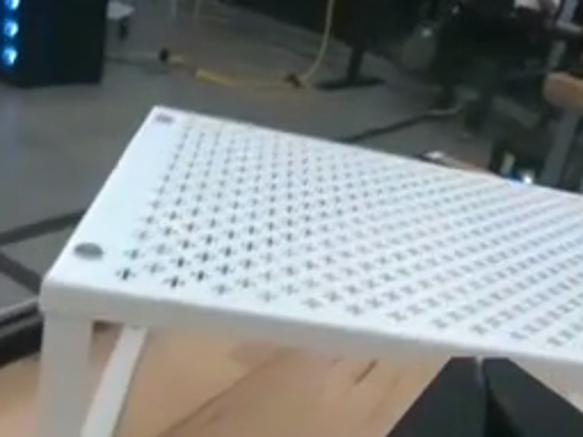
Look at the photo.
Q: Is the big white perforated box @ [419, 252] at a shallower depth than the point at [428, 138]?
A: Yes
Q: i need the depth for the point at [225, 26]
A: 582 cm
Q: How far does the point at [236, 406] lie from the point of view of this shot?
A: 43 cm
